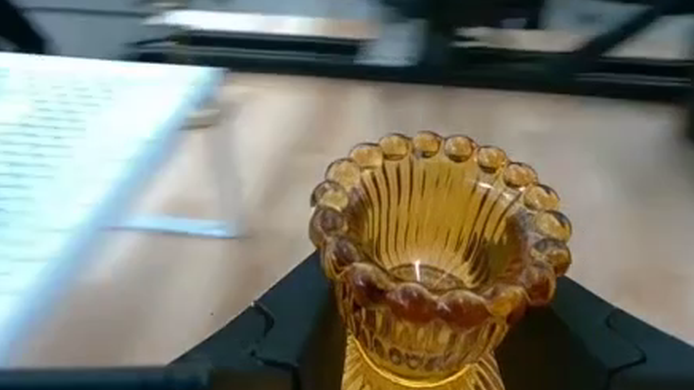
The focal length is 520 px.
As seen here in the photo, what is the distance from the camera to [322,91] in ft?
2.182

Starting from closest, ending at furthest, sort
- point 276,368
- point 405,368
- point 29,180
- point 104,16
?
point 276,368, point 405,368, point 29,180, point 104,16

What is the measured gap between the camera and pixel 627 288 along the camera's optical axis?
409 mm

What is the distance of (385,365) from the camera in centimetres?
9.1

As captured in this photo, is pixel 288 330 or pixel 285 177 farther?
pixel 285 177

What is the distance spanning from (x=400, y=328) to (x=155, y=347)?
335mm

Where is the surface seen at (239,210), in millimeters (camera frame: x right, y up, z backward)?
(-98, -14, -481)

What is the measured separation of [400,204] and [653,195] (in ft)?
1.632

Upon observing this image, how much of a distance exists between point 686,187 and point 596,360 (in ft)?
1.808

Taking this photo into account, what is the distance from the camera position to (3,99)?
0.350 meters

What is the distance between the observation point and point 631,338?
0.212 ft

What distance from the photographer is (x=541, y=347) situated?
0.252 ft

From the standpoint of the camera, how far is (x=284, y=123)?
1.975 feet

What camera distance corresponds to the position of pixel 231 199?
48.1 cm

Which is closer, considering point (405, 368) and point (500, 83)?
point (405, 368)

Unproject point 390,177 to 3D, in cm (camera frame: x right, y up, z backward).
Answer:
(0.8, 0.3, -9.8)

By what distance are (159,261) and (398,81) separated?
38.5 centimetres

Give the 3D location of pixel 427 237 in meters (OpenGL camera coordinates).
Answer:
(0.017, -0.009, -0.106)

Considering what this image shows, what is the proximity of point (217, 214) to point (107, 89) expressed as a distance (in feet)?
0.503

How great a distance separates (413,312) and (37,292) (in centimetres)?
19.9

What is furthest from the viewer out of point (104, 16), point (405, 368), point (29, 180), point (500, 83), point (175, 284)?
point (104, 16)

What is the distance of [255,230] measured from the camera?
18.19 inches

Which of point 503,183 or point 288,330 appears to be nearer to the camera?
point 288,330
